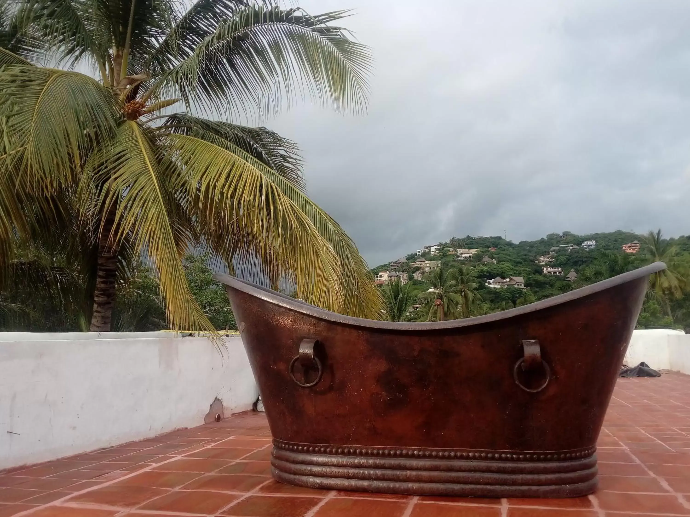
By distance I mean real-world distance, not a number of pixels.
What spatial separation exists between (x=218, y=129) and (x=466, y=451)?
4.53 meters

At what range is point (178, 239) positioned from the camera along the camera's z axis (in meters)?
5.03

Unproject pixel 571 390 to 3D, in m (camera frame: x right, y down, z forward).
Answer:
(0.89, 0.52, 2.07)

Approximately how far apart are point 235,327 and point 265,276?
335 inches

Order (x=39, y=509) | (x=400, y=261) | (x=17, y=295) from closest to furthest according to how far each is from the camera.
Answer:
(x=39, y=509) < (x=17, y=295) < (x=400, y=261)

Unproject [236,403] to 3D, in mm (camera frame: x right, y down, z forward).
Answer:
(-1040, 1392, 5047)

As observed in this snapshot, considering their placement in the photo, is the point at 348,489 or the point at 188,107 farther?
the point at 188,107

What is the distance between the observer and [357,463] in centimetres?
221

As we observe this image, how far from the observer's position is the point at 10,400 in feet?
9.24

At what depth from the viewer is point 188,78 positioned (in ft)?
16.2

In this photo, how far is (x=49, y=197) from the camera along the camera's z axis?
4359 millimetres

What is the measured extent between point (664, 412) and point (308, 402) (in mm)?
4091

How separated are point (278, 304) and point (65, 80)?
2.94 metres

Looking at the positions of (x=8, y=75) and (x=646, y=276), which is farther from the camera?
(x=8, y=75)

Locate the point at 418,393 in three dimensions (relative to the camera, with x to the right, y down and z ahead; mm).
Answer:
(297, 552, 2143)

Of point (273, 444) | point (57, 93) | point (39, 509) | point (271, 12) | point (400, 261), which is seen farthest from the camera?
point (400, 261)

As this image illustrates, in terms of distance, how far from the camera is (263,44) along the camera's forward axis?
499 cm

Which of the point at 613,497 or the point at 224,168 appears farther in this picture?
the point at 224,168

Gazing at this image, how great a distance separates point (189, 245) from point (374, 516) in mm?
4150

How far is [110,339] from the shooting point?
3.59 m

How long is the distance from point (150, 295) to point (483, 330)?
429 inches

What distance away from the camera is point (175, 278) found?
374 centimetres

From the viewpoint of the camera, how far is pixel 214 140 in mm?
5176
